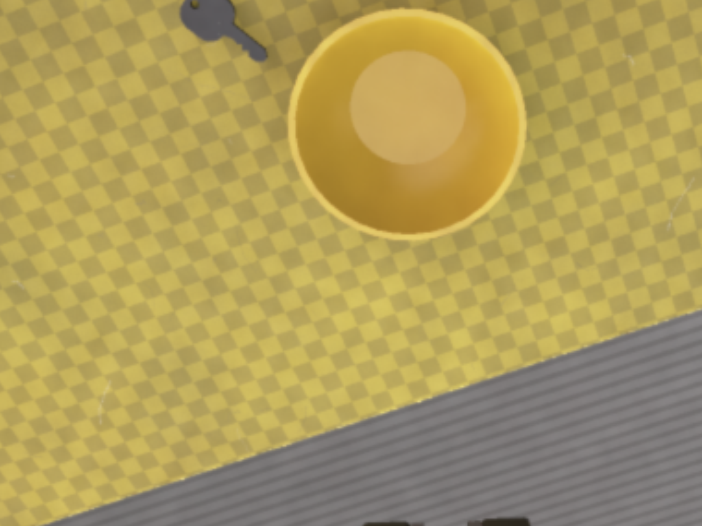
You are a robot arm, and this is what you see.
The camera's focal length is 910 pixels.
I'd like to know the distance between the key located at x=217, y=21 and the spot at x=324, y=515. Approximately 1408 millimeters.
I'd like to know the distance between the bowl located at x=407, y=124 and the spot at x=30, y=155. Approximately 179 millimeters.
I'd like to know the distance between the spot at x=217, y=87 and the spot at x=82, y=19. Approximately 64 millimeters.
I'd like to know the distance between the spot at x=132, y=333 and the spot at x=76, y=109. Approximately 118 millimeters.
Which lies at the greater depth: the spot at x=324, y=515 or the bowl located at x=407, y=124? The spot at x=324, y=515.
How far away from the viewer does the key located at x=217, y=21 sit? Approximately 413 millimeters.
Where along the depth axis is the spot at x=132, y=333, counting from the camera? Approximately 487 millimeters.
